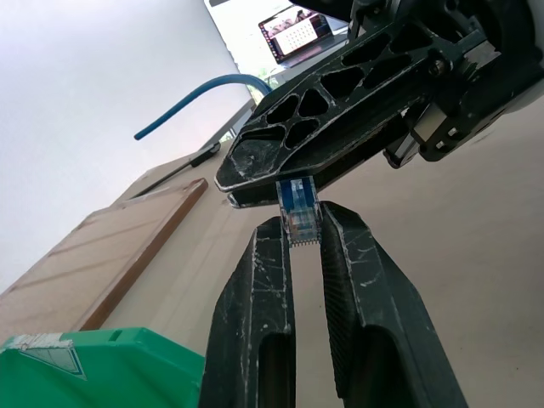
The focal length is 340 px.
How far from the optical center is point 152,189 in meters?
0.67

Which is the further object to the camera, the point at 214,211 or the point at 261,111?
the point at 214,211

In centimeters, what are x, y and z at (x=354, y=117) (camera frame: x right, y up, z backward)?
(2.3, 2.5, -9.3)

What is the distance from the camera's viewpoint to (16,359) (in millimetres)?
220

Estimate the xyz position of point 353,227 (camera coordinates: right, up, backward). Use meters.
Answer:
(0.020, -0.005, -0.081)

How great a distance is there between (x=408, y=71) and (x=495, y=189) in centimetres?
18.1

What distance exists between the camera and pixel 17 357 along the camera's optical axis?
22.0cm

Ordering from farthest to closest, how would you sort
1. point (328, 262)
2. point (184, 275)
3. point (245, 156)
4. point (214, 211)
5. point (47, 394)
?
point (214, 211) > point (184, 275) > point (47, 394) > point (245, 156) > point (328, 262)

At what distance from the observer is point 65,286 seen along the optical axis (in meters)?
0.44

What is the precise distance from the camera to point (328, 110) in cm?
9.2

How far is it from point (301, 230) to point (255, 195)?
0.065 ft

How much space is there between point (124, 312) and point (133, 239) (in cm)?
14.4

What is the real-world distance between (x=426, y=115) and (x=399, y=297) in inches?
2.47

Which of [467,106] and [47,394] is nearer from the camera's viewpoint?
[467,106]

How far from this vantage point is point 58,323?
0.36 metres

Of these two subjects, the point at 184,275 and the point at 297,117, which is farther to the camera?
the point at 184,275

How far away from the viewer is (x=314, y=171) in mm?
96

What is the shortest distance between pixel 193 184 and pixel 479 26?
0.47 m

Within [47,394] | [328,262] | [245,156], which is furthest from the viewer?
[47,394]

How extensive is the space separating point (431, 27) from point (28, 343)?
28.2 centimetres

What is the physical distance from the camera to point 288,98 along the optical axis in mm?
98

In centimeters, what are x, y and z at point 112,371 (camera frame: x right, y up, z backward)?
(-9.5, -10.0, -19.7)

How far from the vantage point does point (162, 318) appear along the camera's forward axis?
0.30 metres
